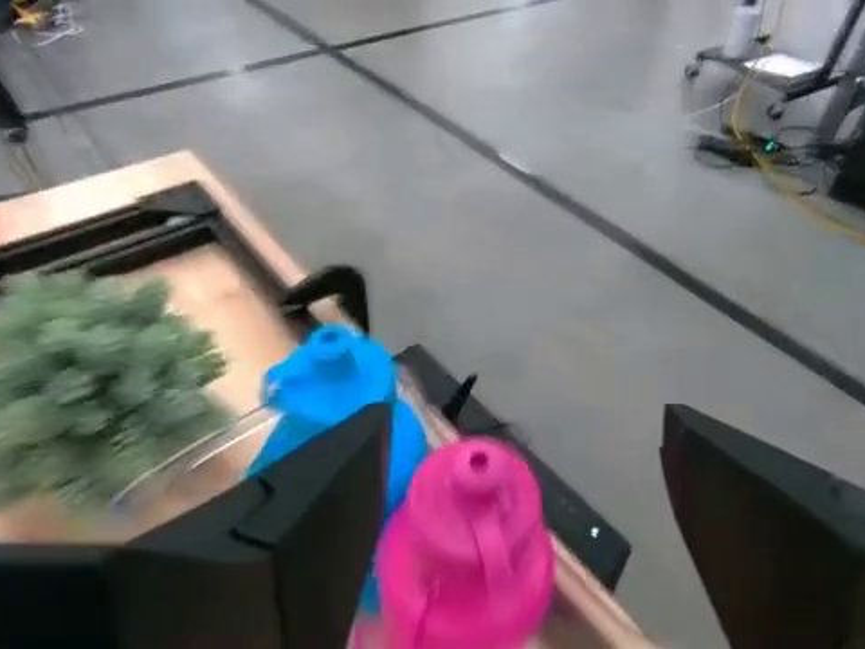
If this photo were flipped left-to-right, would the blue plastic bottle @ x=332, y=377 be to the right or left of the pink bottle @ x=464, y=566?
right
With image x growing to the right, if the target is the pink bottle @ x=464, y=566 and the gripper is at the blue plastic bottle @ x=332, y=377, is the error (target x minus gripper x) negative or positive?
positive
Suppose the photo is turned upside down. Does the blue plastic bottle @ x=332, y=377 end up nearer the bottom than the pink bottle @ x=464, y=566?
yes
